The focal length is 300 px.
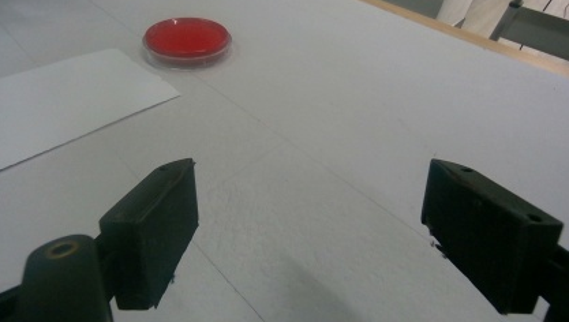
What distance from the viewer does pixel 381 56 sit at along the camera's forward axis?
31.2 cm

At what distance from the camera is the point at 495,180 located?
0.653 feet

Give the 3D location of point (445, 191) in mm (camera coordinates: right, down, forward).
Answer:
(46, 9, 85)

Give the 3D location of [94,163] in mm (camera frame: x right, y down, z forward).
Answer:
(-116, 1, 179)

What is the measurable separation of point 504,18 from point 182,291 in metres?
1.737

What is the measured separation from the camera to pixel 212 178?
17.9cm

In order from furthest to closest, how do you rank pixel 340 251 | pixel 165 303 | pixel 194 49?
pixel 194 49
pixel 340 251
pixel 165 303

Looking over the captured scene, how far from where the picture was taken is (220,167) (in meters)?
0.186

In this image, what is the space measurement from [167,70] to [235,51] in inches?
2.79

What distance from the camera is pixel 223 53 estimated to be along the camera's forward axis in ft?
0.906

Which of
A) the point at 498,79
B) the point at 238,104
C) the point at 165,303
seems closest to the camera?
the point at 165,303

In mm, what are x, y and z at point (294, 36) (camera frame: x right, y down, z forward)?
(11, -138, 326)

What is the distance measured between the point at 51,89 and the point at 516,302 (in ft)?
0.957

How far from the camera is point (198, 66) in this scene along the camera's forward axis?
0.265 meters

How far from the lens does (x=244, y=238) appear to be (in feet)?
0.506

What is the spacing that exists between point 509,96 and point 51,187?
373 mm

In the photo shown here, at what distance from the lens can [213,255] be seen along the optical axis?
146 millimetres

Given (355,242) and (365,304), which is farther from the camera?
(355,242)

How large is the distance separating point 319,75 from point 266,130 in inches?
3.71

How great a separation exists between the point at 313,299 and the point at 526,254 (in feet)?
0.305

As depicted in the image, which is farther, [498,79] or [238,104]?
[498,79]

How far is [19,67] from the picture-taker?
0.239 m

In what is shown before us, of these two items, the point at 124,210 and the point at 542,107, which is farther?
the point at 542,107
